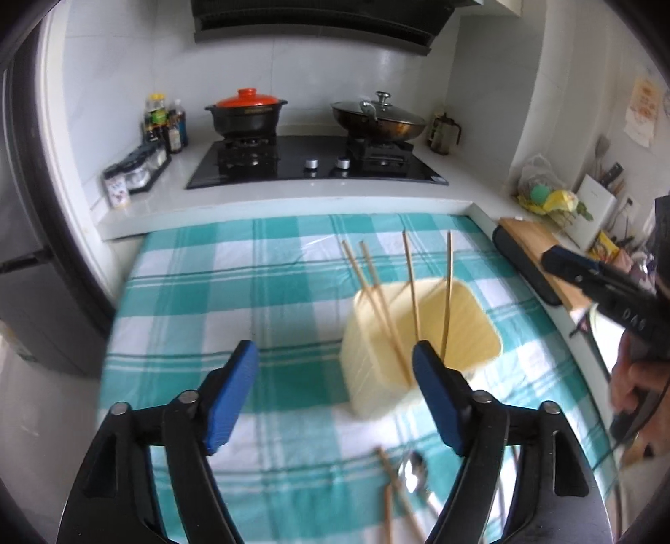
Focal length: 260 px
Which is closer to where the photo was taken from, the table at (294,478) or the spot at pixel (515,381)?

table at (294,478)

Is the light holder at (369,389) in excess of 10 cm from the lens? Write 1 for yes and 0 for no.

1

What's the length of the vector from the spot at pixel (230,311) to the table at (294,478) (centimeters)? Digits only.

27.0

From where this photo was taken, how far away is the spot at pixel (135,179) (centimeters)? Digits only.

51.8

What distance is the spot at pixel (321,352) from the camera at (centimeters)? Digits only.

36.3

